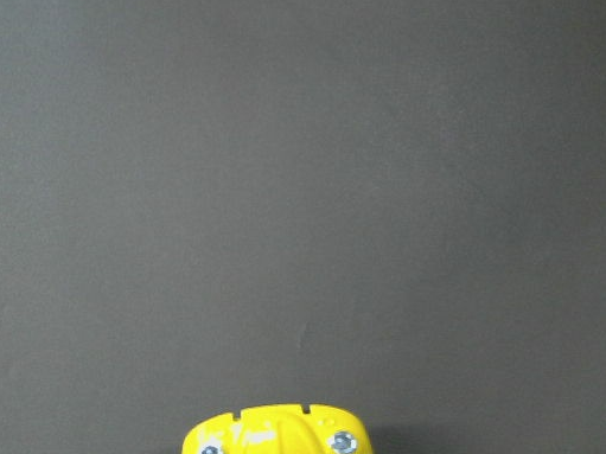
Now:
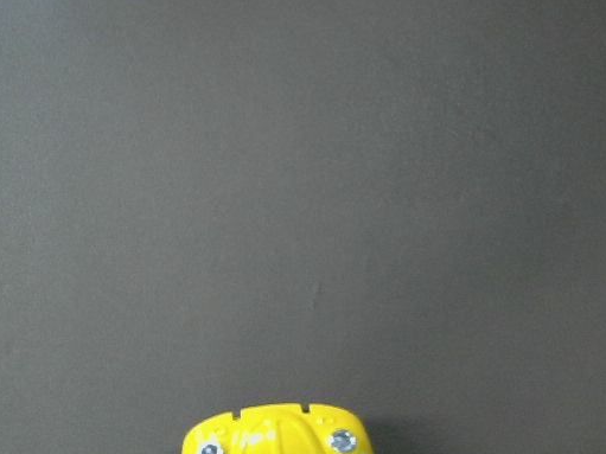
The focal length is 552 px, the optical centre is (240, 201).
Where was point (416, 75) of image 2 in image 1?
[413, 121]
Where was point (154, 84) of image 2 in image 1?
[160, 116]
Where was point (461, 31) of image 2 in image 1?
[459, 80]
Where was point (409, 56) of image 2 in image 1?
[408, 102]
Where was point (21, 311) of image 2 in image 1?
[21, 331]
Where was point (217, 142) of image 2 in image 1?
[218, 177]
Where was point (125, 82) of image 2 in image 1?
[131, 112]
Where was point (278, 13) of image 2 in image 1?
[283, 52]
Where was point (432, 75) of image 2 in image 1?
[428, 121]
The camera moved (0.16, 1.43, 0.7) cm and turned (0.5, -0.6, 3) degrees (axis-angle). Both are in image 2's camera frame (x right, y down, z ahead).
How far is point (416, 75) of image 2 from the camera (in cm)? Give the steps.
Match in image 1: (413, 121)
Lens distortion: small
Corrected for the turn = (413, 121) rotated by (-0.5, 0.6, -3) degrees = (415, 117)
Parallax in y = 117 − 75 = 42 px
Pixels from centre = 117 − 201 = -84 px
Depth = (focal length × move down − pixels from centre × move ahead) / parallax = (552 × 1.43 − (-84) × 0.7) / 42 = (789.36 − (-58.8)) / 42 = 848.16 / 42 = 20.2 cm
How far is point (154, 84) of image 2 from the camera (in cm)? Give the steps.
Match in image 1: (160, 116)
Lens distortion: small
Corrected for the turn = (160, 116) rotated by (-0.5, 0.6, -3) degrees = (162, 125)
Parallax in y = 125 − 84 = 41 px
Pixels from centre = 125 − 201 = -76 px
Depth = (focal length × move down − pixels from centre × move ahead) / parallax = (552 × 1.43 − (-76) × 0.7) / 41 = (789.36 − (-53.2)) / 41 = 842.56 / 41 = 20.6 cm
